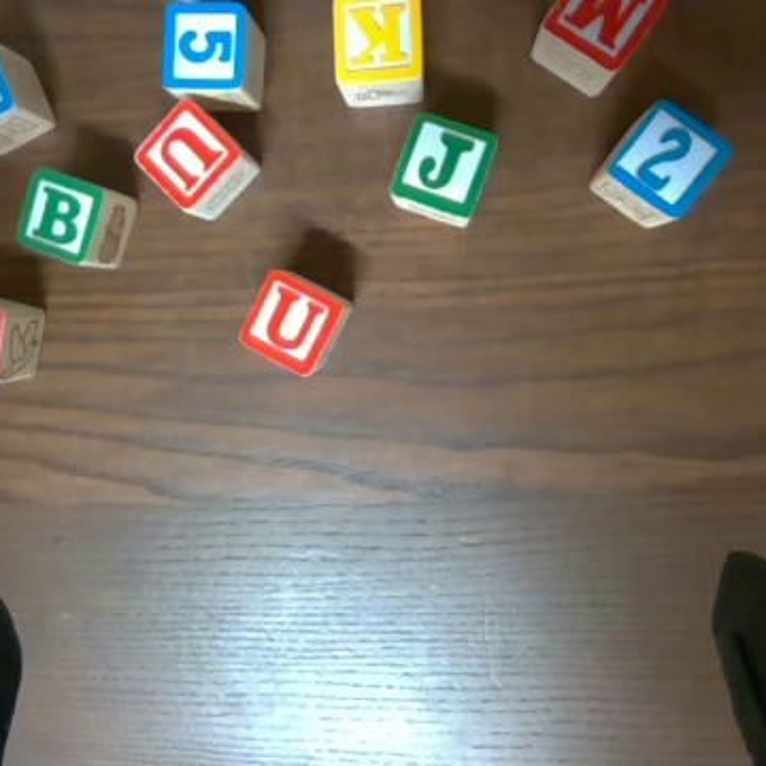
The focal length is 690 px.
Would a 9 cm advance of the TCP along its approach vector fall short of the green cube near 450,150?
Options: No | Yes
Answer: Yes
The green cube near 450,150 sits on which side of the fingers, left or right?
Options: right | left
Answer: right
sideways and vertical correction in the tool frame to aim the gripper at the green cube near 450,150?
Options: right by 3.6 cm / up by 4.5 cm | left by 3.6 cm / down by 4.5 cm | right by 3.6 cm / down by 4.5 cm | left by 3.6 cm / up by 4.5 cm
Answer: right by 3.6 cm / up by 4.5 cm
